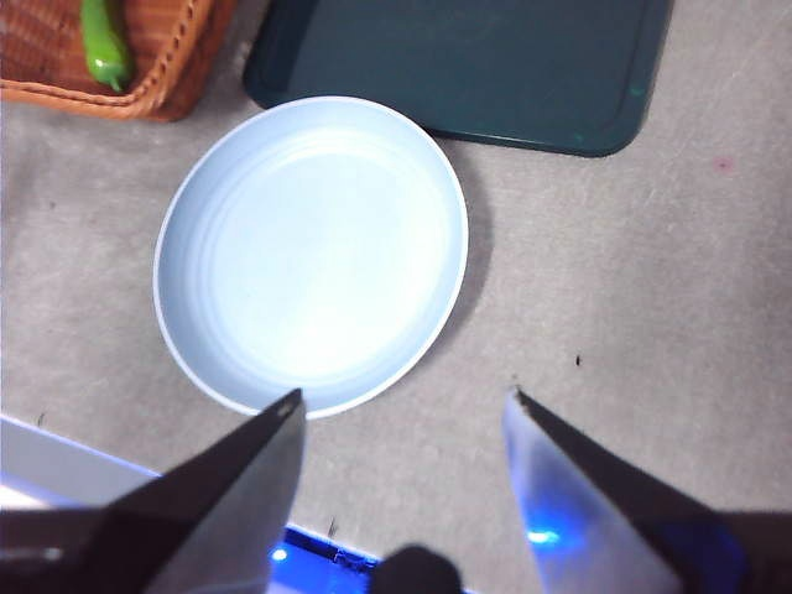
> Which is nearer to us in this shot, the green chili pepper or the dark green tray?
dark green tray
